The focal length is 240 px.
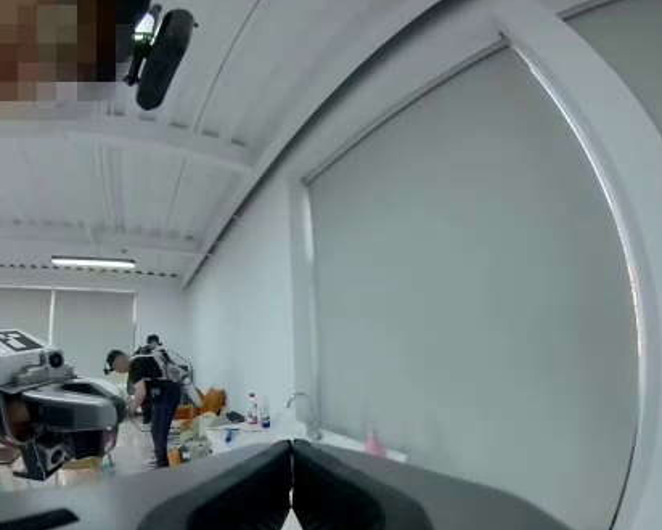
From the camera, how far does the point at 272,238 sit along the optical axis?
5.913 feet

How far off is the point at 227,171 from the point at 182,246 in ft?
4.744

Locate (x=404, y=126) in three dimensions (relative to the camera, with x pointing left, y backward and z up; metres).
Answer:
(-0.405, -1.283, 0.765)

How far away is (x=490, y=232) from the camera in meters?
0.898

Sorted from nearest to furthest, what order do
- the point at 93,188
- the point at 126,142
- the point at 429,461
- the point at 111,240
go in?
1. the point at 429,461
2. the point at 126,142
3. the point at 93,188
4. the point at 111,240

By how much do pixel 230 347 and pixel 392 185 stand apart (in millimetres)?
1992

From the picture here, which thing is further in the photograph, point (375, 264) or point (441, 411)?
point (375, 264)

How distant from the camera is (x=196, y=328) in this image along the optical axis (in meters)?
3.288

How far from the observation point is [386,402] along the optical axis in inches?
41.83

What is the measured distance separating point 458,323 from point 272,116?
173.7 centimetres

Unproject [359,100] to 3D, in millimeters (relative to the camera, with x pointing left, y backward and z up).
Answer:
(-179, -1341, 961)

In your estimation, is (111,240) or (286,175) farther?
(111,240)

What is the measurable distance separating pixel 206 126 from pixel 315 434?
2.130 meters

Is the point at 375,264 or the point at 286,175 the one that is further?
the point at 286,175

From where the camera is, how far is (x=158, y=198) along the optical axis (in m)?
2.096

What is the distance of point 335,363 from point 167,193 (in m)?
2.199

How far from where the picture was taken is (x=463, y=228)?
0.982m

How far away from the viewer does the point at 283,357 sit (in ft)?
4.769

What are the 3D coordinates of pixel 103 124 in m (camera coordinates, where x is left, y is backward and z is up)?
(1.442, -1.150, 1.038)

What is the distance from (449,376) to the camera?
889mm

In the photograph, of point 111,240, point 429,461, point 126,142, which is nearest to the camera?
point 429,461

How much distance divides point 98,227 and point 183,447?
8.847ft

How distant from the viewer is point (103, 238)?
7.284 ft
